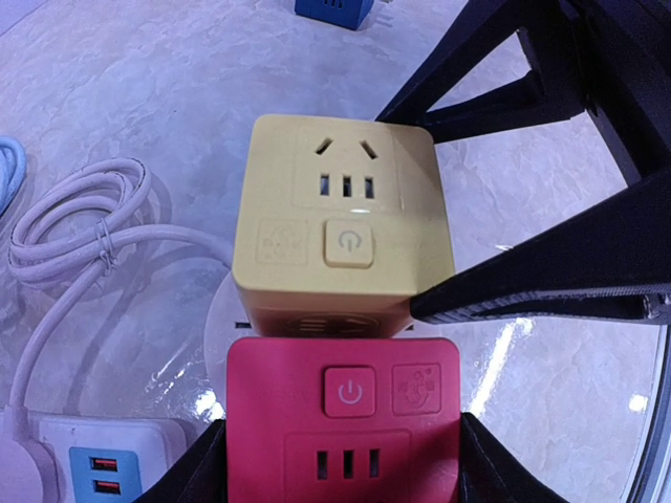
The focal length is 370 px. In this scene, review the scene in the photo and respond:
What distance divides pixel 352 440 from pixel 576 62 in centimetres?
12.7

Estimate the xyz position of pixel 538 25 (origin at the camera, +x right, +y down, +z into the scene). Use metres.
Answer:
(0.058, -0.065, 0.081)

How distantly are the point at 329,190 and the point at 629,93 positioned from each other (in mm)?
90

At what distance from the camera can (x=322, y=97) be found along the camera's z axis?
0.241 meters

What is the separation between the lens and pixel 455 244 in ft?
0.696

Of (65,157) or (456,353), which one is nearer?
(456,353)

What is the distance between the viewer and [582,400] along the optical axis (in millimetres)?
184

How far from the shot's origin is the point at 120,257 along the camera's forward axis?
0.582ft

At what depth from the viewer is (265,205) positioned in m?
0.097

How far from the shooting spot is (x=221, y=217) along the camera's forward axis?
7.70 inches

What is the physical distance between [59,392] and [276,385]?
0.489 feet

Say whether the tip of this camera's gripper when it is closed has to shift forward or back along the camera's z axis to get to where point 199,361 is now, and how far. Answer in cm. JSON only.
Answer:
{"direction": "forward", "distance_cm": 7.1}

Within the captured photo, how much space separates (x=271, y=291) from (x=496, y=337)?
154 mm

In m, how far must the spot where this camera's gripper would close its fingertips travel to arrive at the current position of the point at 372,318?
0.035

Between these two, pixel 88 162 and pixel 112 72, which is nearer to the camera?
pixel 88 162

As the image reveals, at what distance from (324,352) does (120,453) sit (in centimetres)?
10.6

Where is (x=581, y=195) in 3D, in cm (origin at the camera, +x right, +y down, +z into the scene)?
(19.6, -4.6, 24.9)

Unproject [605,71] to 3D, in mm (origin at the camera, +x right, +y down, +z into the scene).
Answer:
(79, -53, 79)

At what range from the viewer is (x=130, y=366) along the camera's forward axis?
15.8cm

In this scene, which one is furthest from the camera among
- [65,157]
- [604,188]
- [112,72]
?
[604,188]

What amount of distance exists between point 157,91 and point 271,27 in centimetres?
11.2

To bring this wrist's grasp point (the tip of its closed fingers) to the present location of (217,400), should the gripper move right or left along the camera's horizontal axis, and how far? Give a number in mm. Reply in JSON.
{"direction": "left", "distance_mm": 57}

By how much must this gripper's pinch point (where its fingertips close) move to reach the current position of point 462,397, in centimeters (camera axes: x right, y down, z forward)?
(6.5, 2.5, 8.3)

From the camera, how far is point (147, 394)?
154mm

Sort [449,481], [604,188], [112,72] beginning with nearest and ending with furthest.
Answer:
1. [449,481]
2. [112,72]
3. [604,188]

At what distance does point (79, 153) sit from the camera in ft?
0.649

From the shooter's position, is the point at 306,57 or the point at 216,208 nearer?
the point at 216,208
